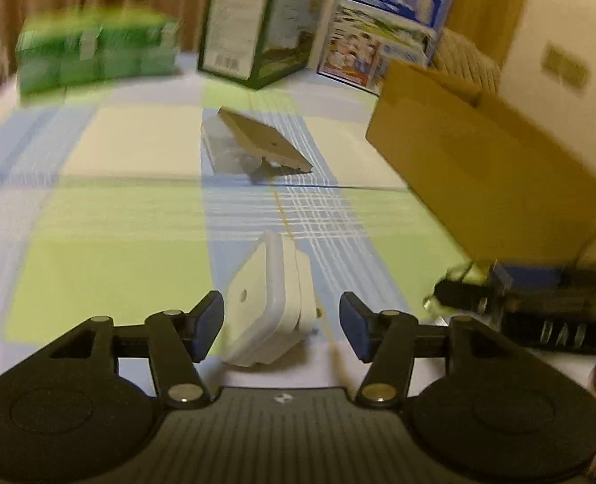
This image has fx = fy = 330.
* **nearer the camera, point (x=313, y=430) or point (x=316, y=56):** point (x=313, y=430)
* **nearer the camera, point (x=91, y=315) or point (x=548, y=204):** point (x=91, y=315)
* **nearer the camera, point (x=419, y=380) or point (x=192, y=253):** point (x=419, y=380)
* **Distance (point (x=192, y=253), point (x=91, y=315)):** 90 mm
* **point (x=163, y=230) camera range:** 247 mm
